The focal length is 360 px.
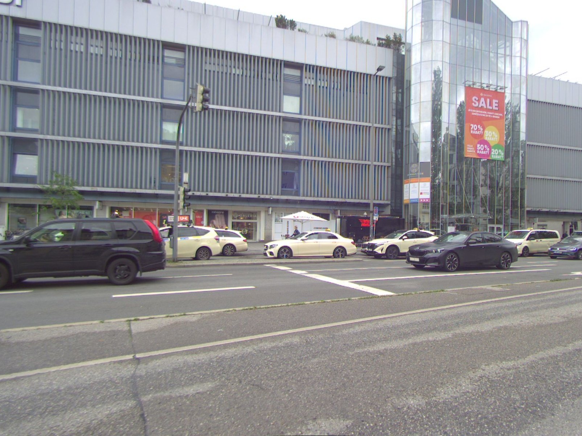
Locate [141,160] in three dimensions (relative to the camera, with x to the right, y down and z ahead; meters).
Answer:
(-13.14, -4.93, 32.76)

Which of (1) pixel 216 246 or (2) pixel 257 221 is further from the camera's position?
(2) pixel 257 221

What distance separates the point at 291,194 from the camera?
3587 centimetres

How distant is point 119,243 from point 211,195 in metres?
25.8

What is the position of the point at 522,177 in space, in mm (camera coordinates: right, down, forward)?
(24362, -4076, 36014)

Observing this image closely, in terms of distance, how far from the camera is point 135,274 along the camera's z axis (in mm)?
9492

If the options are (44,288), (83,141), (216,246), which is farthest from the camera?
(83,141)

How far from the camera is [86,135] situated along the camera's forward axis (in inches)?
1274

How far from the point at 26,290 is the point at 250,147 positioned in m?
28.8

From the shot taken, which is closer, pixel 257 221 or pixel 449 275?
pixel 449 275

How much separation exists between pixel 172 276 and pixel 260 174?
85.3ft

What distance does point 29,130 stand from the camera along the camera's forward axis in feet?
103

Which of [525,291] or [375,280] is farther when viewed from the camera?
[375,280]

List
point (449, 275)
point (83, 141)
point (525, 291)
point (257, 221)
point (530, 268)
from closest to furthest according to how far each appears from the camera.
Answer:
point (525, 291)
point (449, 275)
point (530, 268)
point (83, 141)
point (257, 221)

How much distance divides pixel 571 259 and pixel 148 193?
32.1 m

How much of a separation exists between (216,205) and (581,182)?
47.0 meters

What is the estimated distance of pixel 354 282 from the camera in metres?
9.37

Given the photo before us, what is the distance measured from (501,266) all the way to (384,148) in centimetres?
2650

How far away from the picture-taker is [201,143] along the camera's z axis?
114 ft

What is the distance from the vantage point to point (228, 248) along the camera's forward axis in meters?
20.3

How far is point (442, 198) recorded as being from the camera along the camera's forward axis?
33826mm

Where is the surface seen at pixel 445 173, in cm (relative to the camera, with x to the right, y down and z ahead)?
(1504, -414, 3383)

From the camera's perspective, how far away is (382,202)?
3908 centimetres
